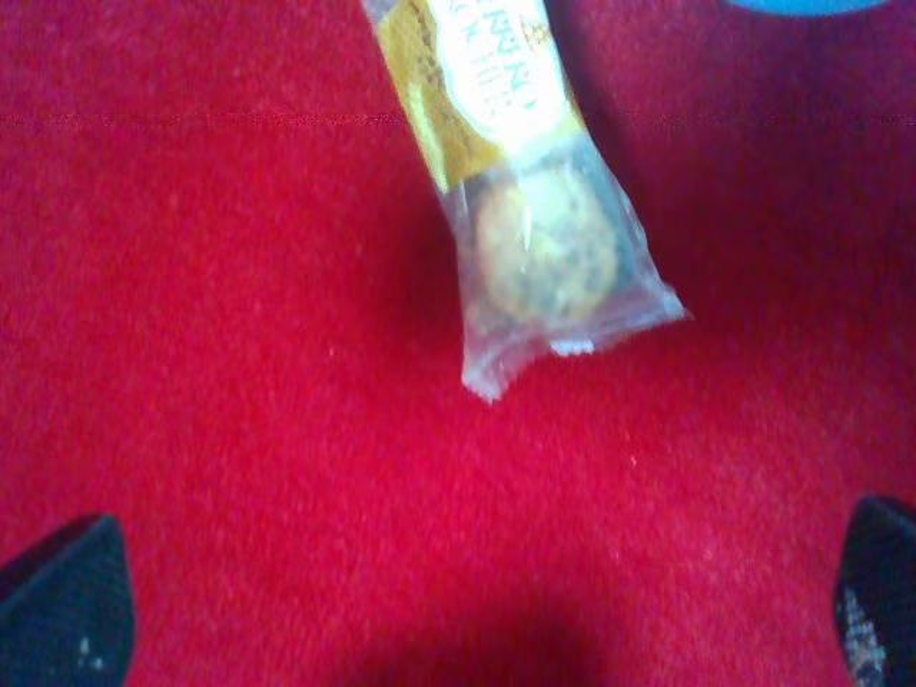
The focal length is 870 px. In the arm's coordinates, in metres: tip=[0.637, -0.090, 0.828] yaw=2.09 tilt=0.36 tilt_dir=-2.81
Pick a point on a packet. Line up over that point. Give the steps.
Packet: at (523, 188)
Where the gripper would land: (452, 448)
Gap right in the picture ≈ 0.014 m
Gap up in the picture ≈ 0.060 m
Picture right, in the arm's axes = (cos(yaw), sin(yaw)) = (cos(2.09), sin(2.09)) = (-0.496, 0.868)
Picture up, in the arm's axes = (-sin(yaw), cos(yaw)) = (-0.868, -0.496)
Move = gap right × picture right + gap up × picture up = 0.014 × (-0.496, 0.868) + 0.060 × (-0.868, -0.496) = (-0.059, -0.018) m
Target = tip + move = (0.637, -0.090) + (-0.059, -0.018) = (0.578, -0.108) m
Distance to move = √((-0.059)² + (-0.018)²) = 0.062 m
Lined up already (within 0.02 m)? 0.062 ≥ 0.02, so no
